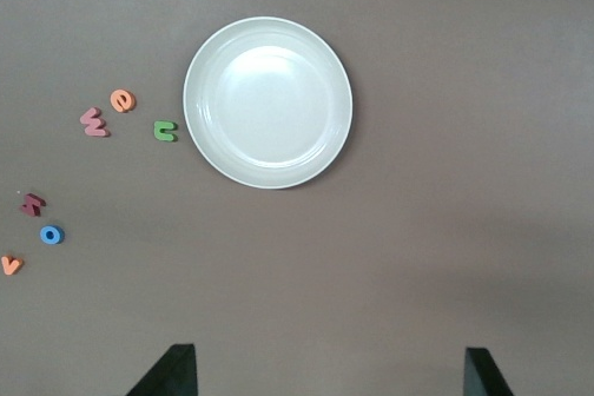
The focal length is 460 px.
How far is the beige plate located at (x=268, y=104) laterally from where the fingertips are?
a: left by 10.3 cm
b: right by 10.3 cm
a
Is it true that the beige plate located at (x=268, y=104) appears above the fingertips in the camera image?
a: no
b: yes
b
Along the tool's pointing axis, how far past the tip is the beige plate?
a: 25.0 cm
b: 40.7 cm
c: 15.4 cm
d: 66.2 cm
b
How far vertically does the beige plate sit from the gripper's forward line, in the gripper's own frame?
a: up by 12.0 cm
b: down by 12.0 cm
a
